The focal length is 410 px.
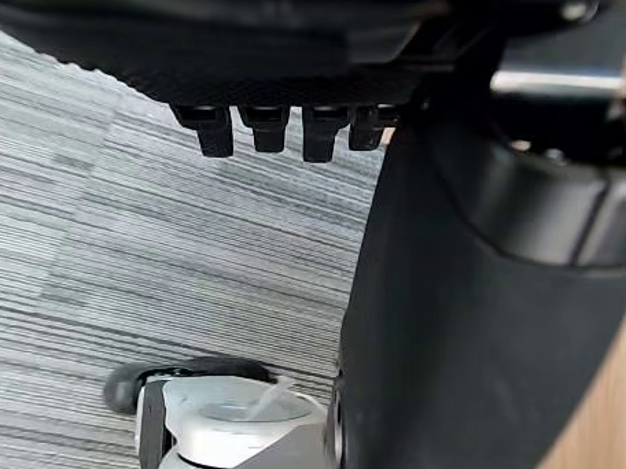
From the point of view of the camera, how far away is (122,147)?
0.543m

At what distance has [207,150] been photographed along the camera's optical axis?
139 mm

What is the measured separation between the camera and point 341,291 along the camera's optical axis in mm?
587

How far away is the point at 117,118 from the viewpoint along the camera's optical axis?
54.9cm

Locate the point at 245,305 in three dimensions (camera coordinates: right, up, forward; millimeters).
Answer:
(-91, -94, 544)

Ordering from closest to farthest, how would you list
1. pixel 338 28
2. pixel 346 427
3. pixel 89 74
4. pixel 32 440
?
pixel 338 28 < pixel 346 427 < pixel 32 440 < pixel 89 74

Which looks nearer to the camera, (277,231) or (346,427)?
(346,427)

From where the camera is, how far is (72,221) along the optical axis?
1.658 feet

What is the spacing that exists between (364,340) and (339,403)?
0.019 metres

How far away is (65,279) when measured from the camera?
491mm

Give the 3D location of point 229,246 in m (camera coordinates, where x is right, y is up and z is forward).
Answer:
(-0.115, -0.015, 0.556)

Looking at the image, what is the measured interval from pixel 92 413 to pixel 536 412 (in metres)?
0.545

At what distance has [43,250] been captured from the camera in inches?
19.31

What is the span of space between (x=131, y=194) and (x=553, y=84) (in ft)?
1.831

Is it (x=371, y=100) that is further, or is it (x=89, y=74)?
(x=89, y=74)

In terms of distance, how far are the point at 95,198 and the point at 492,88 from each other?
56.4 cm

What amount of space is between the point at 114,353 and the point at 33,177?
0.249 m

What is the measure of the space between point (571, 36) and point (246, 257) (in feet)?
1.736

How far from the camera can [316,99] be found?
0.250ft

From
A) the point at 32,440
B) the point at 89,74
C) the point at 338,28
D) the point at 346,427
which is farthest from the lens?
the point at 89,74

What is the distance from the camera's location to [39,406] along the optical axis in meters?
0.463

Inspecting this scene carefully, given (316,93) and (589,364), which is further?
(316,93)

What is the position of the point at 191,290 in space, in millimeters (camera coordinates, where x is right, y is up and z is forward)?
(-160, -72, 530)
